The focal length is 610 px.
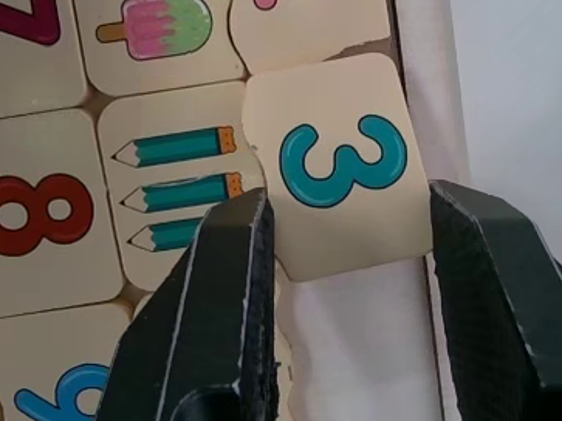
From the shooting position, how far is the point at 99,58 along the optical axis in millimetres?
107

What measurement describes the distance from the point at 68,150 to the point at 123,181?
0.011 metres

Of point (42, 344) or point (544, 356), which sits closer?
point (544, 356)

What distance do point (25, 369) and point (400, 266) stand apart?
73 mm

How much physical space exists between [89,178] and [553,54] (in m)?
0.090

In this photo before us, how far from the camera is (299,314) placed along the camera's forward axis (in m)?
0.117

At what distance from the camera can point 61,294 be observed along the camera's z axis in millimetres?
114

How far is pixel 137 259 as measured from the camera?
113mm

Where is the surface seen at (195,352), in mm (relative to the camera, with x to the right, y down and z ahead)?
(-9, 15, 66)

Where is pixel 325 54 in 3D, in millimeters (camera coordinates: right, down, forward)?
(8, -28, 108)

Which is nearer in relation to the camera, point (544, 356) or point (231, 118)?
point (544, 356)

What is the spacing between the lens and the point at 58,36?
10.6 cm

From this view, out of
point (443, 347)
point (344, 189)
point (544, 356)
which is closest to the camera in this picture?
point (544, 356)

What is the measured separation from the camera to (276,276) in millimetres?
114

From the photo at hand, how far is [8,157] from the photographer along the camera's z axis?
10.9 centimetres

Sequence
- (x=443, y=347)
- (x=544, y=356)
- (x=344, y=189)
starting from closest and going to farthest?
1. (x=544, y=356)
2. (x=344, y=189)
3. (x=443, y=347)

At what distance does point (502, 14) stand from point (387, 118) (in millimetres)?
34

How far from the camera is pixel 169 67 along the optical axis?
108 millimetres

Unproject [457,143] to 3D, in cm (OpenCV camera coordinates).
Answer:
(3.3, -1.3, 11.4)

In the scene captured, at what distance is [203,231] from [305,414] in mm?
54

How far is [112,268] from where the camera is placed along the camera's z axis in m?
0.113

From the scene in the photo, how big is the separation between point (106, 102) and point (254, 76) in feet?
0.089
